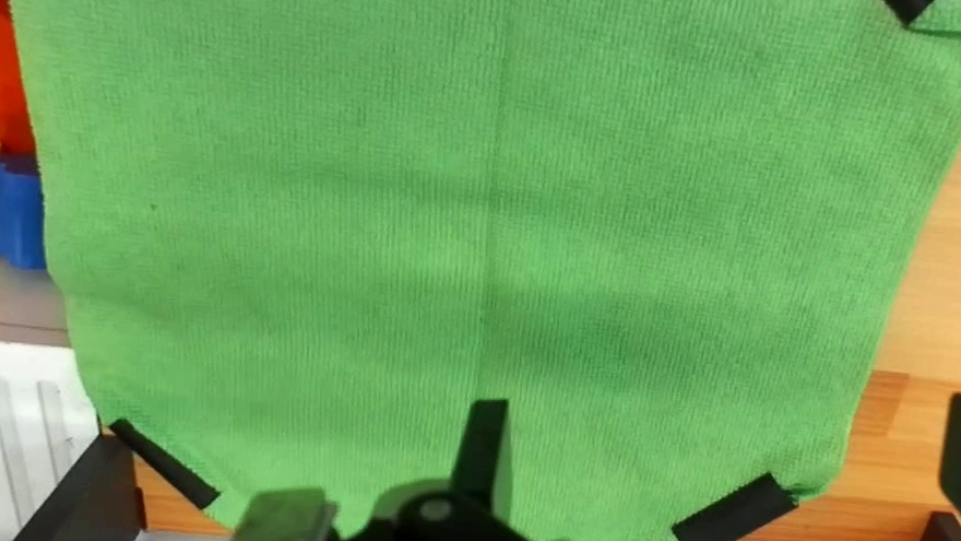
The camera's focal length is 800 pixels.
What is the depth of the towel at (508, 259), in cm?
28.6
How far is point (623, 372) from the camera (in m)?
0.307
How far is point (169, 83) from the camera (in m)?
0.261
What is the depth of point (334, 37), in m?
0.254
